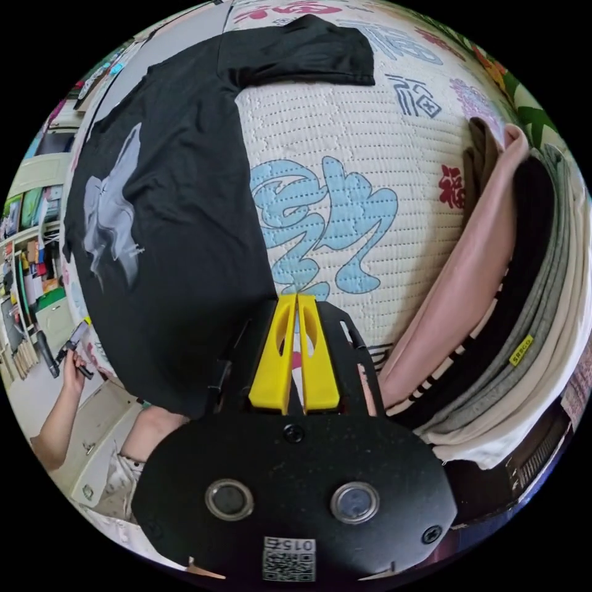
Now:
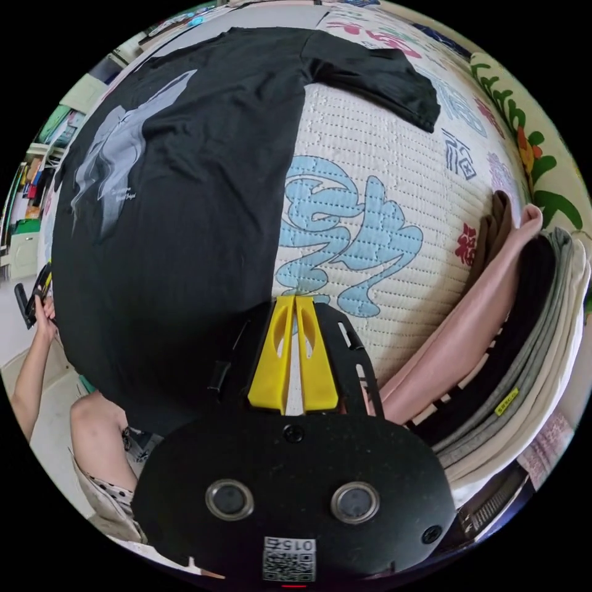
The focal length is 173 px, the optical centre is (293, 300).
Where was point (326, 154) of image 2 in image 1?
[277, 155]
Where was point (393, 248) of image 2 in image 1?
[369, 217]
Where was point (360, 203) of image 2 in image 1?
[322, 186]
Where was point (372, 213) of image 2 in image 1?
[336, 191]
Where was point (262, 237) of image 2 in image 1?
[250, 250]
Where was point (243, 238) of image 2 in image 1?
[236, 256]
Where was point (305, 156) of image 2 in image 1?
[260, 165]
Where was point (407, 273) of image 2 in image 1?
[392, 236]
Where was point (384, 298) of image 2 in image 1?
[378, 267]
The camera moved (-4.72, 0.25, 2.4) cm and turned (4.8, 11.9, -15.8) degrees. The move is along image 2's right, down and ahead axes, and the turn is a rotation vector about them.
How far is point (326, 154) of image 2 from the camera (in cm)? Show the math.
In image 1: (277, 155)
Lens distortion: too large to triangulate
Depth ≈ 15.8 cm
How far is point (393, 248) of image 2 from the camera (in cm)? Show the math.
In image 1: (369, 217)
Lens distortion: too large to triangulate
Depth ≈ 18.2 cm
